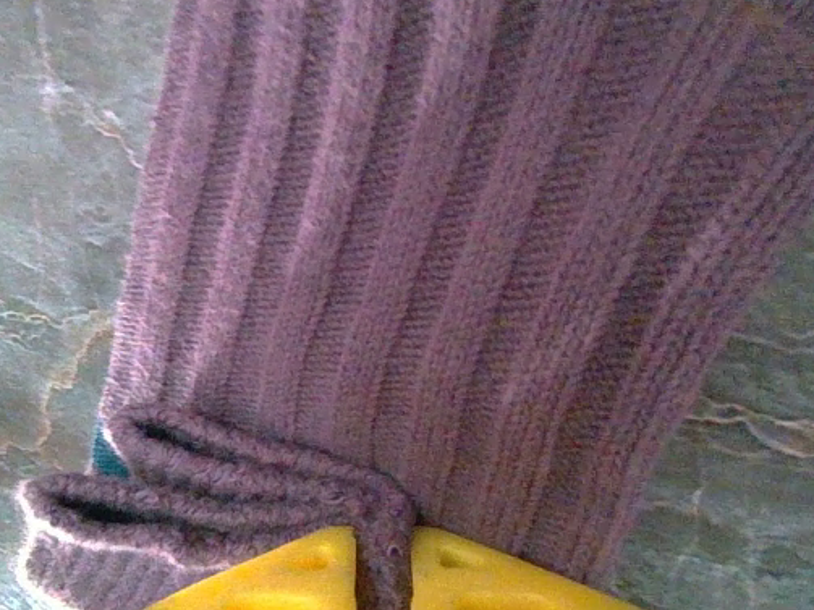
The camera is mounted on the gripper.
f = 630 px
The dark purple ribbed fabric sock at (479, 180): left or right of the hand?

right

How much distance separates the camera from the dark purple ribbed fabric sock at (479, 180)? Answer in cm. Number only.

7.4

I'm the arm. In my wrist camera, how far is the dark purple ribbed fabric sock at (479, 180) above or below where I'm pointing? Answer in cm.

5.5 up

